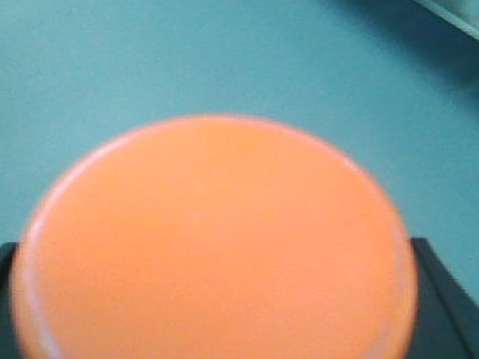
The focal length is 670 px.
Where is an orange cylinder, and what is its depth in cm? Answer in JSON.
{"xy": [212, 253], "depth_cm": 8.5}
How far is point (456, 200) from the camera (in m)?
1.54
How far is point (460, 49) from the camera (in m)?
2.06
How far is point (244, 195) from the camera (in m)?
0.09
